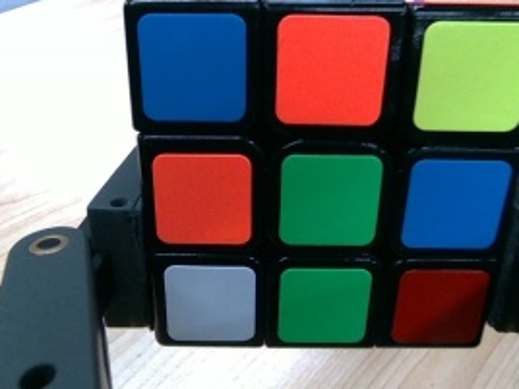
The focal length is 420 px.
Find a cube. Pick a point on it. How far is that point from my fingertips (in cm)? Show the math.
Where the fingertips would meet: at (298, 164), depth ≈ 11.2 cm
Cube: at (334, 169), depth ≈ 6.8 cm
Ahead = object depth - fingertip depth = 6.8 - 11.2 = -4.4 cm
Right of the fingertips ≈ 0.2 cm
Down from the fingertips ≈ 0.0 cm
Straight-line distance = sqrt(ahead^2 + right^2 + down^2) = sqrt((-4.4)^2 + 0.2^2 + 0.0^2) = 4.4 cm
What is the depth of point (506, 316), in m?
0.076
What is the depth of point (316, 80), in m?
0.064
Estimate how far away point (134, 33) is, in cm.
6.4
